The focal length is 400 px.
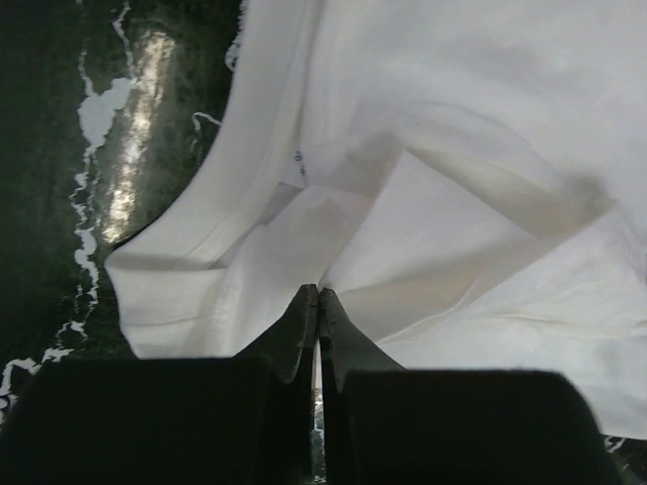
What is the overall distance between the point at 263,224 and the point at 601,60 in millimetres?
149

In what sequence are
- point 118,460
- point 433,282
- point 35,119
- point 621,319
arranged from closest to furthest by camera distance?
1. point 118,460
2. point 35,119
3. point 433,282
4. point 621,319

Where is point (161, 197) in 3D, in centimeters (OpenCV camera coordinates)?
(-6.4, -1.9, 15.4)

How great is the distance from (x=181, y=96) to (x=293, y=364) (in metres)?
0.106

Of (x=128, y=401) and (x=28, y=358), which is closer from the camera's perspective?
(x=128, y=401)

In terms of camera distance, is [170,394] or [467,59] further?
[467,59]

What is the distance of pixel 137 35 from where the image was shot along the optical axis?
12.6cm

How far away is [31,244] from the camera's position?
0.153 m

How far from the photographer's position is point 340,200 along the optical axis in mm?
159

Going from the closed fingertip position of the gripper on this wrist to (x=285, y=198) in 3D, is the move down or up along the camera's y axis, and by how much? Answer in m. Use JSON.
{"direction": "up", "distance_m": 0.038}

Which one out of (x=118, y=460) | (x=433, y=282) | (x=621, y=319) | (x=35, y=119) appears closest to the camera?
(x=118, y=460)

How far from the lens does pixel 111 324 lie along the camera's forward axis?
0.178 m

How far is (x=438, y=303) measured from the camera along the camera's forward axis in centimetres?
17.6

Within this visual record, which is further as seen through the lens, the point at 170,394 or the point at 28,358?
the point at 28,358

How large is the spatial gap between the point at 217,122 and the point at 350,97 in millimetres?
49

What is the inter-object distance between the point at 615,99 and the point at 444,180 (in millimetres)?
82

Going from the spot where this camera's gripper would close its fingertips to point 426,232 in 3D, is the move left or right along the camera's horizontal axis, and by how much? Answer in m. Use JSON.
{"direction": "right", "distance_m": 0.044}

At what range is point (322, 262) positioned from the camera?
164mm

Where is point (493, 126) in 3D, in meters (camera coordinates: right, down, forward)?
(0.069, -0.049, 0.160)

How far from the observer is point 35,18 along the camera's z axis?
11.9 centimetres

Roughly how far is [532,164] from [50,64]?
0.185 meters

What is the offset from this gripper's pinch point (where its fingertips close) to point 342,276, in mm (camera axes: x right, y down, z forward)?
(9, -7, 14)

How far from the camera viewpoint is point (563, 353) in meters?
0.240

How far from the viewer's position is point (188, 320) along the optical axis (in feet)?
0.565

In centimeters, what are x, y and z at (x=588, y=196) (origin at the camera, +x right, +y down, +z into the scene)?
(12.4, -2.3, 18.4)

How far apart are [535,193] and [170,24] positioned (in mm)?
161

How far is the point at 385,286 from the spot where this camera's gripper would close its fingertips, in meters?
0.037
